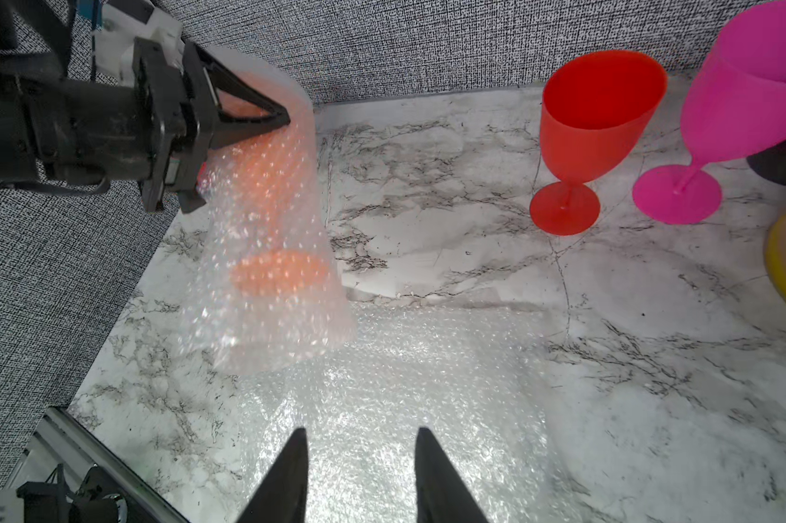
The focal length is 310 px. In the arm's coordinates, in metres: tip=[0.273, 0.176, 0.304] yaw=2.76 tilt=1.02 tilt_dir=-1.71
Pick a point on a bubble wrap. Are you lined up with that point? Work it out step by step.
Bubble wrap: pixel (436, 368)
Where the gripper would land if lowered straight down: (463, 457)
Offset right in the picture ≈ -0.018 m
Offset up in the picture ≈ 0.088 m
Picture right, in the arm's axes = (cos(yaw), sin(yaw)) = (cos(2.76), sin(2.76)) = (-0.928, 0.372)
Picture up, in the arm's axes = (-sin(yaw), cos(yaw)) = (-0.372, -0.928)
Move = offset right × picture right + offset up × picture up = -0.018 × (-0.928, 0.372) + 0.088 × (-0.372, -0.928) = (-0.016, -0.088) m
Target = tip + move = (0.273, 0.176) + (-0.016, -0.088) = (0.257, 0.088) m
Length of the move = √((-0.016)² + (-0.088)²) = 0.089 m
Lined up (within 0.02 m)? 0.089 ≥ 0.02, so no
